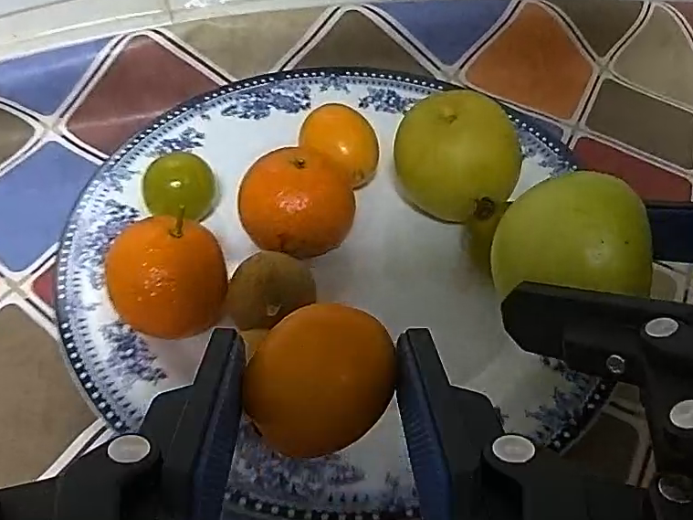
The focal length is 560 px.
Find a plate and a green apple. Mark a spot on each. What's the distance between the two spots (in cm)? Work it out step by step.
Plate: pixel (404, 267), depth ~ 20.4 cm
Green apple: pixel (455, 147), depth ~ 19.4 cm
Gap in the image plane ~ 4.6 cm
Depth gap = 20.4 - 19.4 = 1.0 cm
Straight-line distance = sqrt(gap in the image plane**2 + depth gap**2) = sqrt(4.6**2 + 1.0**2) = 4.7 cm
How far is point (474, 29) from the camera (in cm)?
29.3
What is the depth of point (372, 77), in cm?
28.2
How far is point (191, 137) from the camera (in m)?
0.25
